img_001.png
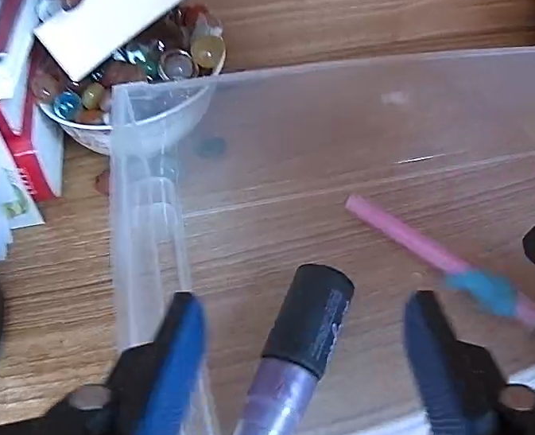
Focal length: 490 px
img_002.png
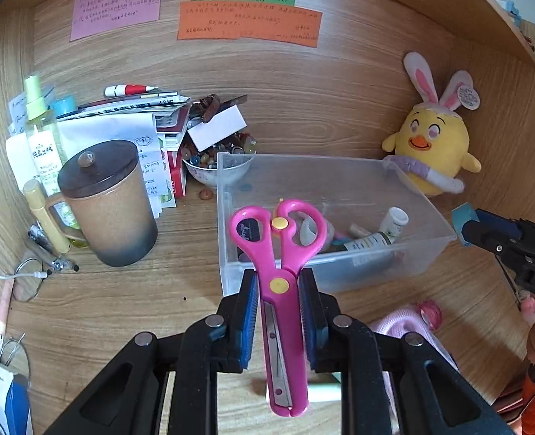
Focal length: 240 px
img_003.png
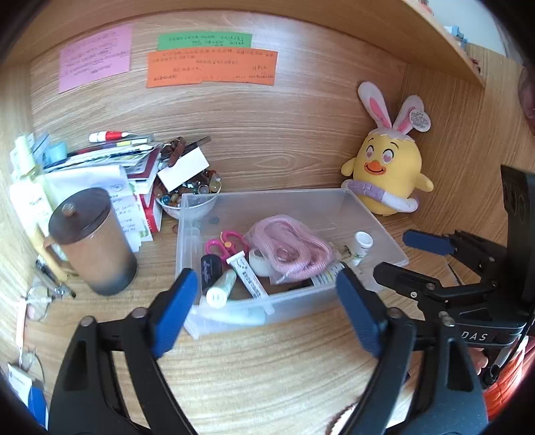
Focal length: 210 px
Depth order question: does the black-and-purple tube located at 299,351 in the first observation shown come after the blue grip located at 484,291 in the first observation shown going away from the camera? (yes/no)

no

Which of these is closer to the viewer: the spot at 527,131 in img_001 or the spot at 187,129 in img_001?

the spot at 187,129 in img_001

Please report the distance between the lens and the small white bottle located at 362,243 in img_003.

0.255 m

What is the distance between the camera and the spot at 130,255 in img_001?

0.151 m

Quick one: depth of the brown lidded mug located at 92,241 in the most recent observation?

0.149 m

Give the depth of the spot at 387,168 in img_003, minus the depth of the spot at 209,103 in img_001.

0.109 m

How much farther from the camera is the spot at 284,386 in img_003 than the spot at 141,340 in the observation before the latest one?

0.090 m

